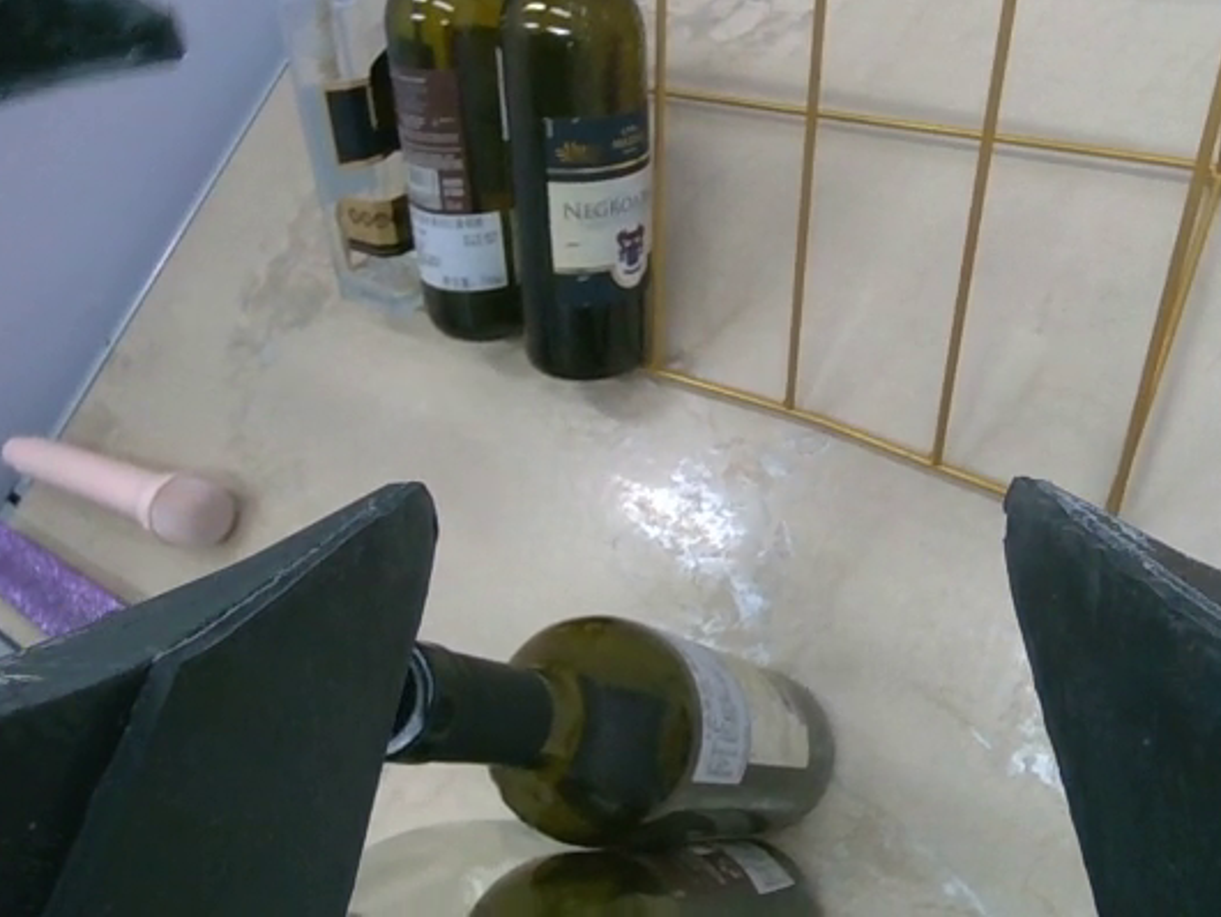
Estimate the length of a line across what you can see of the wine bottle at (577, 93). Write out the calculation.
Actual span ≈ 6.8 cm
Opposite edges: (508, 98), (646, 90)
Span in the image = √((646 - 508)² + (98 - 90)²) = 138 px
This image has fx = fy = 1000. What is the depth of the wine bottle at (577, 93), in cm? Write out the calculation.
Depth = focal length × actual span / span in the image = 1000 × 6.8 / 138 = 49.3 cm
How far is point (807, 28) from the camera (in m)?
0.652
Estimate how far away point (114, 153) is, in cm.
79.5
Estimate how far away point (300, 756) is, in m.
0.088
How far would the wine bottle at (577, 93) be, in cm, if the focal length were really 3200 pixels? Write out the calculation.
Depth = focal length × actual span / span in the image = 3200 × 6.8 / 138 = 157.7 cm
